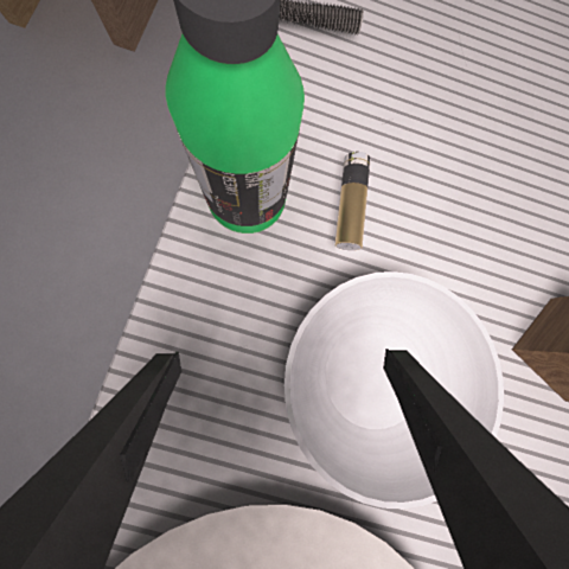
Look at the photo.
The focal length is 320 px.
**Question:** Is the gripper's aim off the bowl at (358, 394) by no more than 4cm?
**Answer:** nope

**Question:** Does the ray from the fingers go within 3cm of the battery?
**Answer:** nope

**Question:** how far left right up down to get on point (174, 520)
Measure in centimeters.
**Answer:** Shift it 6.5cm left and 13.1cm down.

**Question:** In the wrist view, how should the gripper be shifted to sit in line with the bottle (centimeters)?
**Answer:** Adjust 1.5cm left and 8.1cm up.

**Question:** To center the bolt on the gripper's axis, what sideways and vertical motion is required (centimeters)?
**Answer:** 3.1cm right and 15.8cm up, roughly.

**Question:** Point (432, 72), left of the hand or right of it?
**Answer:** Right!

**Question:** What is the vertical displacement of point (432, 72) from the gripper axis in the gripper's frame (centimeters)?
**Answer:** 12.7cm up in the wrist view.

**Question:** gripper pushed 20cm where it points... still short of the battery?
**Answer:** nope

